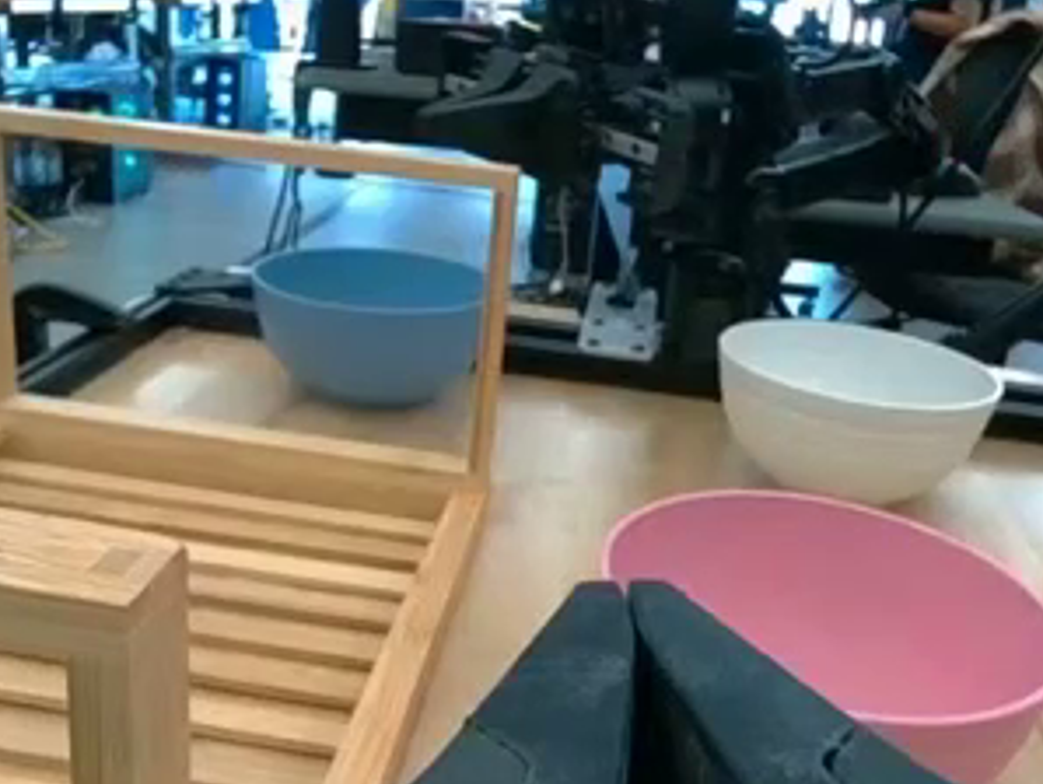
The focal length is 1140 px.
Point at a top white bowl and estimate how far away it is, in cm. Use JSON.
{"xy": [855, 404], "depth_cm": 54.9}
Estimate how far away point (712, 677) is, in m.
0.086
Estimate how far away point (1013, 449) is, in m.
0.727
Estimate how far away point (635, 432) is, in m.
0.687
